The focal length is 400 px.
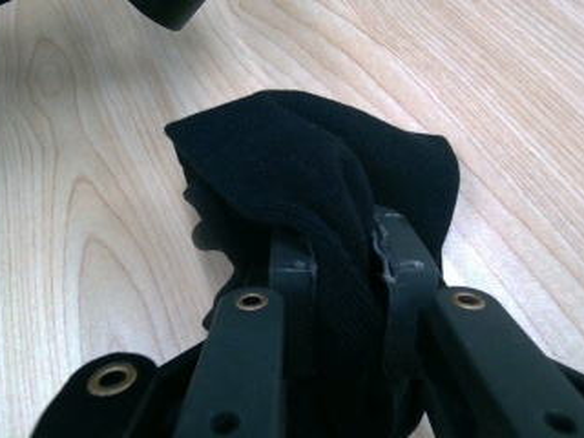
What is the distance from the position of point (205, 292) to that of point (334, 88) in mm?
90

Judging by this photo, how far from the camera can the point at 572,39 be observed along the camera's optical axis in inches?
5.69

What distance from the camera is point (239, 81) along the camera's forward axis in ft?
0.54

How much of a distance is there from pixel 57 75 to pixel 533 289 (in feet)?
0.69

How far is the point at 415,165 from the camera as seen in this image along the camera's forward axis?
94mm

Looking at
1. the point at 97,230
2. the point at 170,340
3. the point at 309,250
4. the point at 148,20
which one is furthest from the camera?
the point at 148,20

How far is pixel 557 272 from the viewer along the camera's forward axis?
109 millimetres

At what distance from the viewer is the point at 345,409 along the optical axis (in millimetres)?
80

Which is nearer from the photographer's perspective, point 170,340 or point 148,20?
point 170,340

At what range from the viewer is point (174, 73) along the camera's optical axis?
173mm

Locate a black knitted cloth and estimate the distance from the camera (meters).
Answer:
(318, 174), 0.081 meters

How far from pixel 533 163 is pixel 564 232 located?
2.5 centimetres

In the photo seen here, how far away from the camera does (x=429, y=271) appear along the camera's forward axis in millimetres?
72

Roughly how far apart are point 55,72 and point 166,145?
81mm

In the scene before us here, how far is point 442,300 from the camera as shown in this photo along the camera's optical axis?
6.9 centimetres

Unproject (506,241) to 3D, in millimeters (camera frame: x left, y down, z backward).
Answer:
(-63, 7, -115)

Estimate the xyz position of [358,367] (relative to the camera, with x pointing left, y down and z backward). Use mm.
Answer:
(-13, 29, -77)

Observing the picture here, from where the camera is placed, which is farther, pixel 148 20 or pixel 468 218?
pixel 148 20
